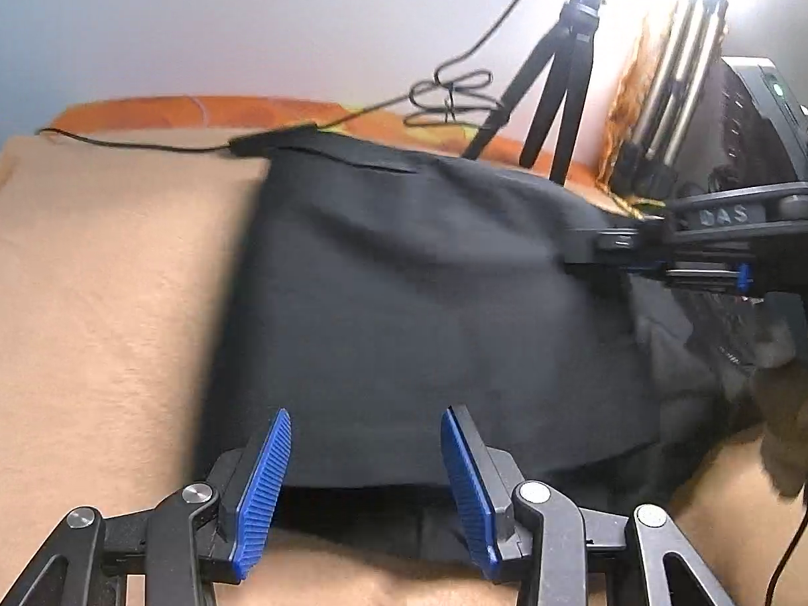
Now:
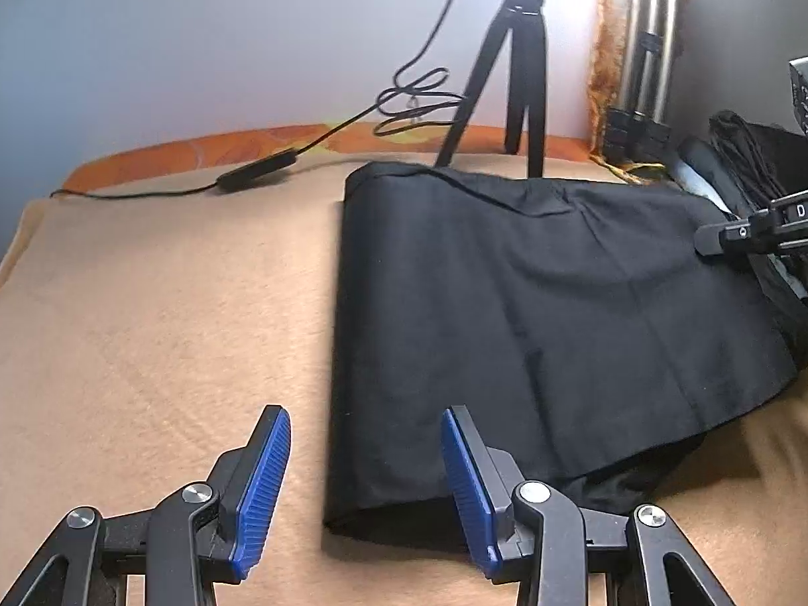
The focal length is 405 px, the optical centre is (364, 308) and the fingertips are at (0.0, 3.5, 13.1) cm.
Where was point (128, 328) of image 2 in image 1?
[116, 293]
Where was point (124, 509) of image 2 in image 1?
[121, 508]
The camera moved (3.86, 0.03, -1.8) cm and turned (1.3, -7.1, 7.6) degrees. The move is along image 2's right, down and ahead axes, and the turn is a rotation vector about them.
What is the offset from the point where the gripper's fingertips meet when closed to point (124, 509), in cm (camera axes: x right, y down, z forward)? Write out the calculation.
Same point in image 1: (121, 508)
Lens distortion: too large to triangulate
Depth ≈ 15.2 cm
Right of the camera ≈ -11.6 cm
Down from the camera ≈ 9.7 cm
From the fingertips = (right, down, depth) − fingertips = (-11.6, 9.7, 15.2) − (0.0, 3.5, 13.1) = (-11.6, 6.2, 2.1) cm
If I closed now, would that point be between the fingertips? no
